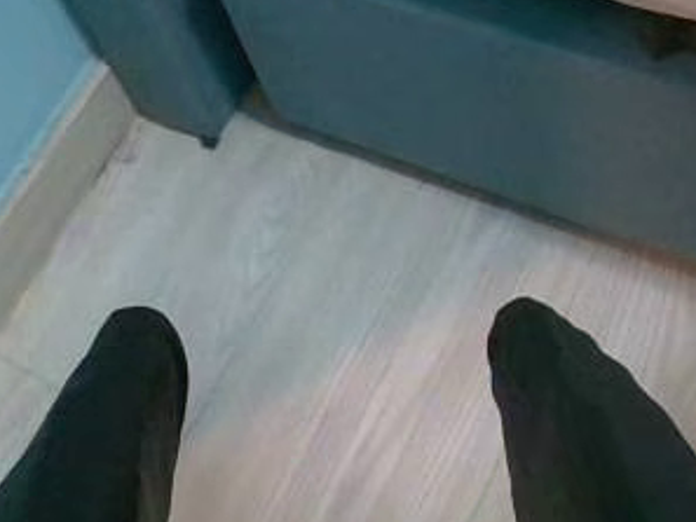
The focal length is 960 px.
> Camera-to-spot at pixel 123,197 range, in centimetres? Round it. Don't use digits.
seventy-two centimetres
> Camera-to-spot at pixel 205,258 range, in centimetres? Round it. Don't use digits.
sixty-nine centimetres
> Camera-to-spot at pixel 205,347 range, in centimetres? Round it. Don't use digits.
sixty-six centimetres
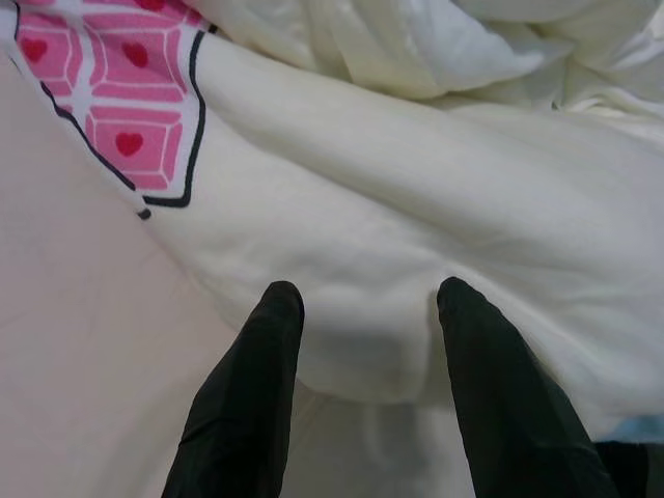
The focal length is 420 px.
> Camera-to-spot at pixel 121,380 range, in centimetres? Round it. Don't use digits.
twenty centimetres
> Camera-to-spot at pixel 197,17 range, in centimetres? Round it. Don't use digits.
fourteen centimetres
> Camera-to-spot at pixel 199,77 range, in centimetres? Round it. Don't use digits.
fourteen centimetres
